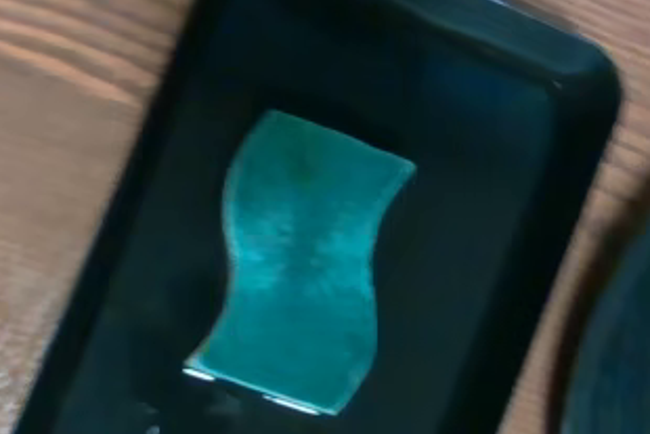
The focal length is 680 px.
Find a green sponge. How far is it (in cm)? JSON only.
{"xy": [315, 183], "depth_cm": 28.8}
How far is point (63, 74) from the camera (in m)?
0.31
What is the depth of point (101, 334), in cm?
30.8
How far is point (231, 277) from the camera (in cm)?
29.0
